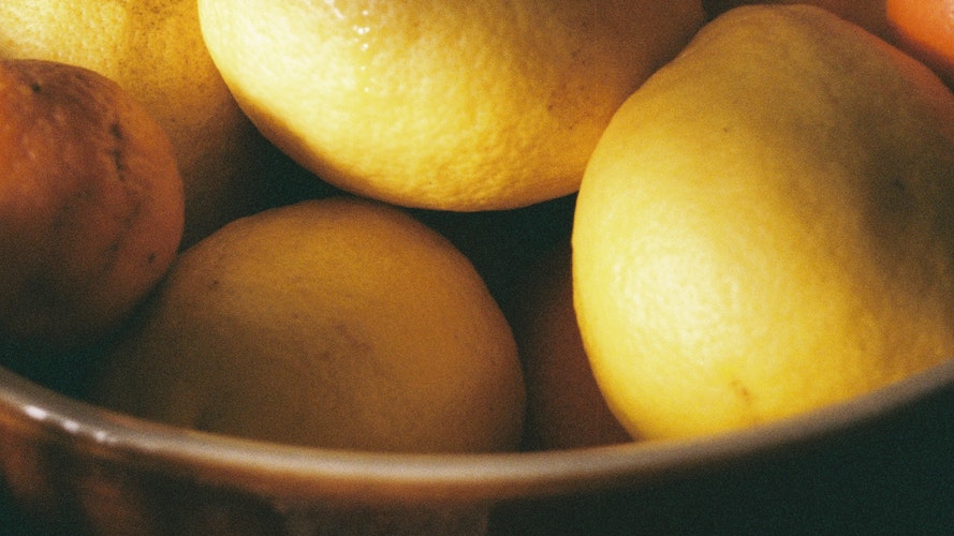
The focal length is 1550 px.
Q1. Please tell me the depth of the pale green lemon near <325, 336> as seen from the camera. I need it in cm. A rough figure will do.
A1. 26

